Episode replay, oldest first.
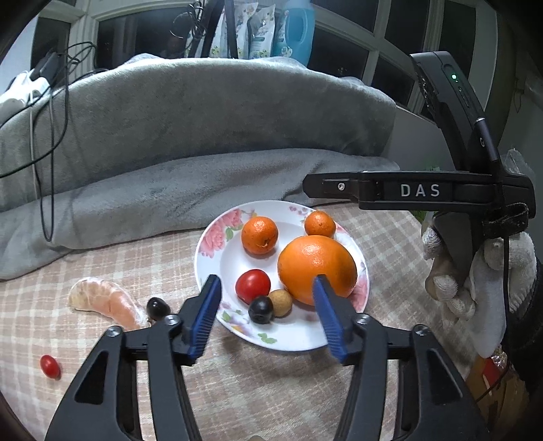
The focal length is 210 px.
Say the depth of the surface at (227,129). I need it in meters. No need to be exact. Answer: approx. 0.24 m
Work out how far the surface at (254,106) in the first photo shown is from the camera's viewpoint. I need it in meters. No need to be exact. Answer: approx. 0.23 m
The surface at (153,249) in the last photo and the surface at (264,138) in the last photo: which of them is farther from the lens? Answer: the surface at (264,138) in the last photo
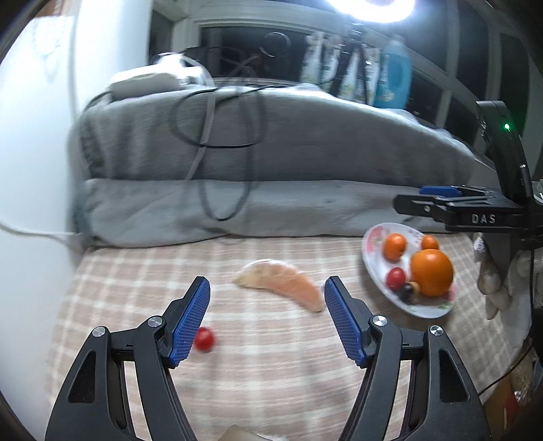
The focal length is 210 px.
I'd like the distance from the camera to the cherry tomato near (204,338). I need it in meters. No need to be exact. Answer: approx. 0.17 m
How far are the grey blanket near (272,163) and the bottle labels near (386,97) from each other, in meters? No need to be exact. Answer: approx. 0.56 m
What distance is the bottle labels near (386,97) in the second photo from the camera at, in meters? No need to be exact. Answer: approx. 0.51 m
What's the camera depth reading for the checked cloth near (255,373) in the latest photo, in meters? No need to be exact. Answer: approx. 0.17 m
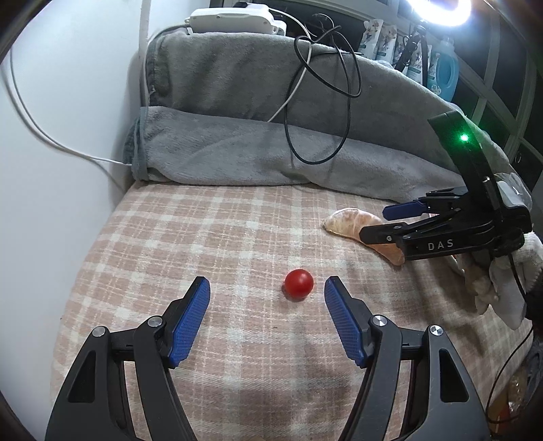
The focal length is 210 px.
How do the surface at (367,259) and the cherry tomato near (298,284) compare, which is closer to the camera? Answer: the cherry tomato near (298,284)
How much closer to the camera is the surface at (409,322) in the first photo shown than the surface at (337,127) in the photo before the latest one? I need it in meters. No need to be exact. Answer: 0.08 m
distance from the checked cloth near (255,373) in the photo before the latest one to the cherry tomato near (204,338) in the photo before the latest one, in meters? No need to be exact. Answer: approx. 0.06 m
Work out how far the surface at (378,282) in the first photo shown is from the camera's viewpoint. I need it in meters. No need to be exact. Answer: approx. 0.24 m
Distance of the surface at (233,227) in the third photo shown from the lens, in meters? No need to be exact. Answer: approx. 0.22 m
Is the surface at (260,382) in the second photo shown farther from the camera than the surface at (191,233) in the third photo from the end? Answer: no
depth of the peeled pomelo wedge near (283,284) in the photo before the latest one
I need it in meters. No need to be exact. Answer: approx. 0.24 m
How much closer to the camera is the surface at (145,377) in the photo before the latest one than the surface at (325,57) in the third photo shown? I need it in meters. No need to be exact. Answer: 0.16 m
